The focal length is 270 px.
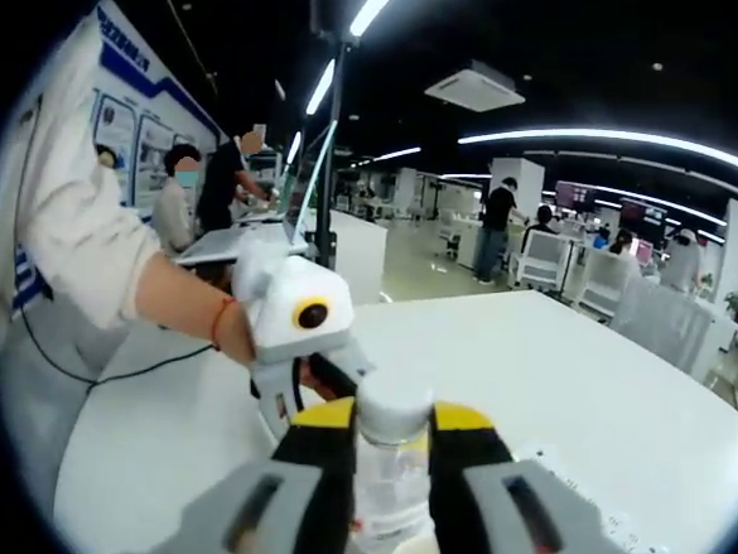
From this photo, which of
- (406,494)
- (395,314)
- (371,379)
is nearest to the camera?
(371,379)

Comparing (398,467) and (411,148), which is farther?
(411,148)

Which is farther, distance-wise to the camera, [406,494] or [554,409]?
[554,409]

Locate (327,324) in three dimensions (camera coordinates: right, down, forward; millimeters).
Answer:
(-30, 34, 185)

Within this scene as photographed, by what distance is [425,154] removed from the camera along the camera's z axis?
213.21 inches

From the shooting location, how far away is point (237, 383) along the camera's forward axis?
322 mm

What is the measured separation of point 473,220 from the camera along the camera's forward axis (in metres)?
4.111

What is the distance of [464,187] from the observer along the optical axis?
5.258m

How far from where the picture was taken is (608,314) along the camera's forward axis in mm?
1437

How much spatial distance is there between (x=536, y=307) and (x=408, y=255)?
3.955m

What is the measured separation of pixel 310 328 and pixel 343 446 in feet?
0.375

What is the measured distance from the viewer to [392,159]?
549.7 centimetres

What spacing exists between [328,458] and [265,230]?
0.682 m

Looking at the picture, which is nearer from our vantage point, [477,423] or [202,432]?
[477,423]

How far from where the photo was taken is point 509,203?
302.3 centimetres

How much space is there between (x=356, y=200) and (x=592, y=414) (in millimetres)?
5756

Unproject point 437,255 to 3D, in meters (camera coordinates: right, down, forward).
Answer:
(1.267, -0.406, 4.819)

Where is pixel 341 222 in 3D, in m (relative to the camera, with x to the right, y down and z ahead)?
(-0.230, -0.445, 2.137)

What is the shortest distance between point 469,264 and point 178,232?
12.619 ft

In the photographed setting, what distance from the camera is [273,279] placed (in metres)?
0.171

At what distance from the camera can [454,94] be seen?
2.568m

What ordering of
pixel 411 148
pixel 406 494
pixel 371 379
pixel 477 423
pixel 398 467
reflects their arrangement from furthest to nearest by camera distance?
pixel 411 148, pixel 398 467, pixel 406 494, pixel 371 379, pixel 477 423

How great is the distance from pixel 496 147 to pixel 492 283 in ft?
11.826
